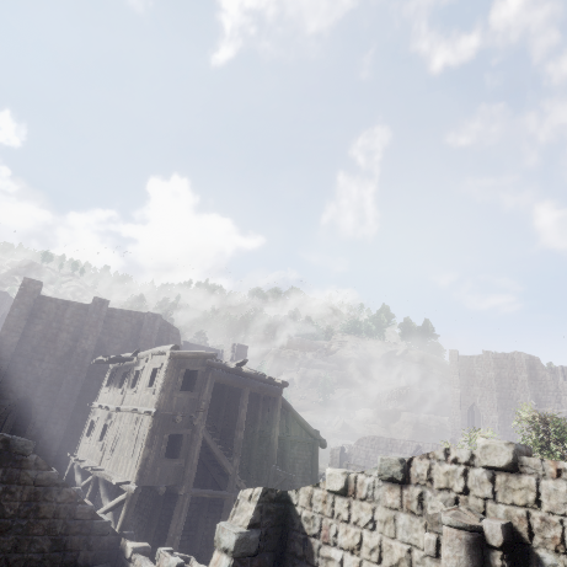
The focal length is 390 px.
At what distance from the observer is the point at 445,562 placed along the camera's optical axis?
257 inches

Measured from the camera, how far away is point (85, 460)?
22.3m

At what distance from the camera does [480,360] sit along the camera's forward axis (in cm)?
6154

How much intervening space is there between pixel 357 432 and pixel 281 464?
6357cm

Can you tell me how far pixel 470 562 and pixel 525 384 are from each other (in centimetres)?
6068

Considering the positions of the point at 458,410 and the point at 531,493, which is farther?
the point at 458,410

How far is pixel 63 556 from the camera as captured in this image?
14.9 metres

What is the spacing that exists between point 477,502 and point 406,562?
1.81 metres

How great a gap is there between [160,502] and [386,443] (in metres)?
32.3

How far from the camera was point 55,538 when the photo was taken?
14.9 metres

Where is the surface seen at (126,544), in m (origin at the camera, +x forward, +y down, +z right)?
(15.81, 9.61, -5.80)

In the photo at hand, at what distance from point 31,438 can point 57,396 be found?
113 inches

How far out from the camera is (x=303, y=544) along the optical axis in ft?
31.0

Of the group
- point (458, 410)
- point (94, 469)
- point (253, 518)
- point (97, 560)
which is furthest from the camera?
point (458, 410)

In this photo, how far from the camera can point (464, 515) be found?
671 cm

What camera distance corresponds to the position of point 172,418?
18.7 meters

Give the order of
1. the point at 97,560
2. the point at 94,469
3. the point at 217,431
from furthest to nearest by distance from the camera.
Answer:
the point at 217,431
the point at 94,469
the point at 97,560

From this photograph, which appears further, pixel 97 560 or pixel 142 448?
pixel 142 448

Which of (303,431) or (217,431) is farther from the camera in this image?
(303,431)

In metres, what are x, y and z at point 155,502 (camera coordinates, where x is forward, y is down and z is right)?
(19.55, 10.10, -5.89)

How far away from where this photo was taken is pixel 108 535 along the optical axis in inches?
628

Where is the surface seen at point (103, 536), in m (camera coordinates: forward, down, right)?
(15.83, 9.35, -6.63)

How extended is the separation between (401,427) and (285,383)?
6759cm
